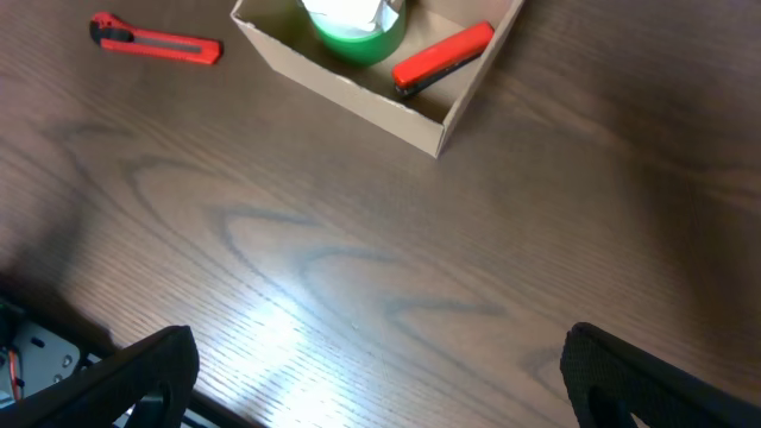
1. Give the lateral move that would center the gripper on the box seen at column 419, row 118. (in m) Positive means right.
0.029
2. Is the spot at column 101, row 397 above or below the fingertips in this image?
below
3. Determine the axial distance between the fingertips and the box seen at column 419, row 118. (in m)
0.206
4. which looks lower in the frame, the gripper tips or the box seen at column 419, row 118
the gripper tips
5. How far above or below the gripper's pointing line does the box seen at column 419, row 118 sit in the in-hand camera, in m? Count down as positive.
-0.018
